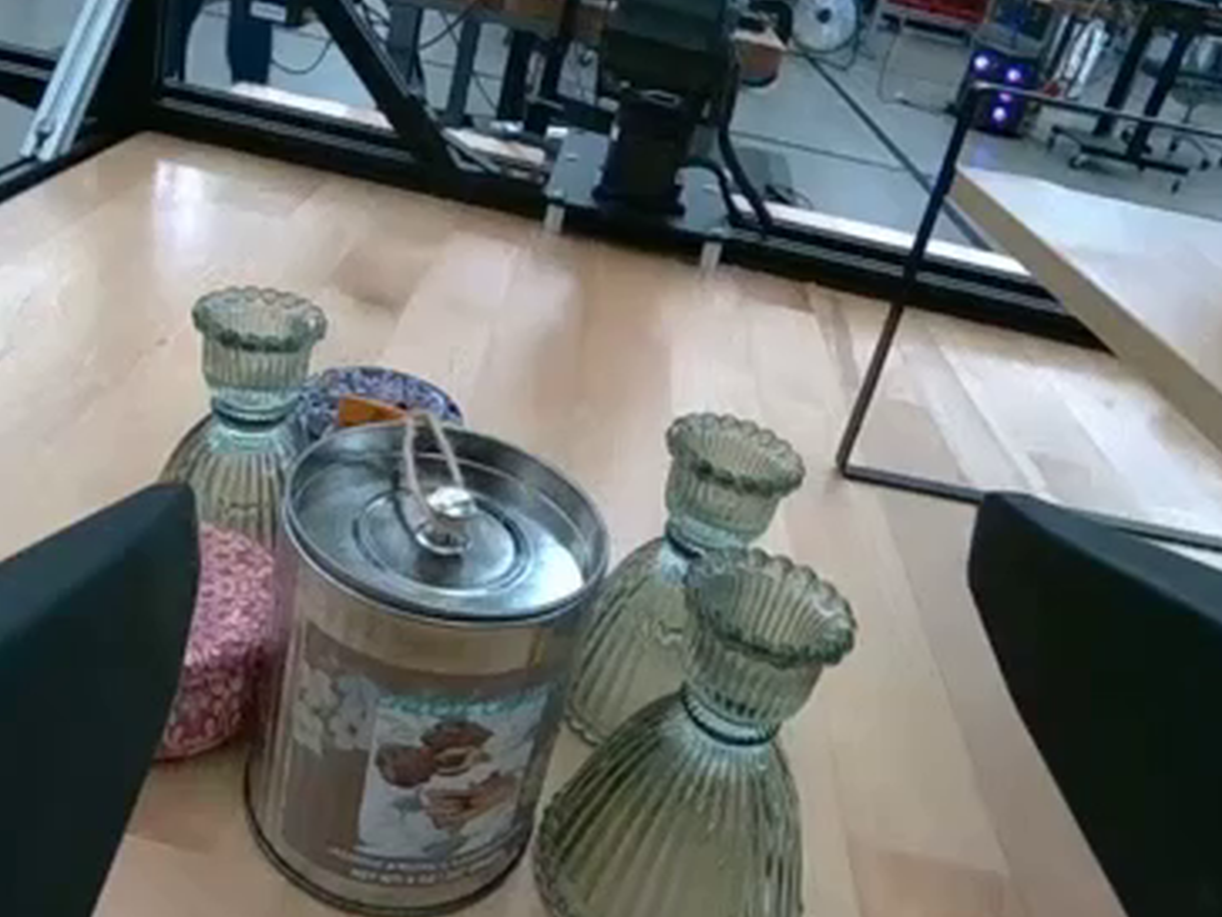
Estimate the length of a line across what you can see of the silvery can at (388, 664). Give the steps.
Actual size ≈ 6.4 cm
Edges: (274, 632), (558, 712)
Size in pixels = √((558 − 274)² + (712 − 632)²) = 295 px
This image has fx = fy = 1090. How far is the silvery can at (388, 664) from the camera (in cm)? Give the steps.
Distance = focal length × actual size / size in pixels = 1090 × 6.4 / 295 = 23.6 cm
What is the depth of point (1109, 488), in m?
0.539
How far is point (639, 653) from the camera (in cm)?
31.8
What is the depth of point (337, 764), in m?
0.232
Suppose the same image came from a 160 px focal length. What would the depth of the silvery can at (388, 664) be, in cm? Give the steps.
Distance = focal length × actual size / size in pixels = 160 × 6.4 / 295 = 3.5 cm
